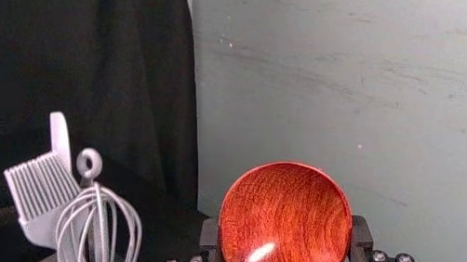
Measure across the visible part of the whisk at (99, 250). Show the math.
Physical span ≈ 4.5 cm
Edge pixels: (58, 250), (139, 250)
Apparent span = 139 - 58 = 81 px
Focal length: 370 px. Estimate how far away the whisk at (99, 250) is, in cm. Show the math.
Depth = focal length * physical span / apparent span = 370 * 4.5 / 81 = 20.6 cm
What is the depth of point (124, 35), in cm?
79.3
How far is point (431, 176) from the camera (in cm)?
63.2
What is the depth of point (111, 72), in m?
0.809
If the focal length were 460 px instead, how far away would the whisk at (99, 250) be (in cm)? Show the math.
Depth = focal length * physical span / apparent span = 460 * 4.5 / 81 = 25.6 cm
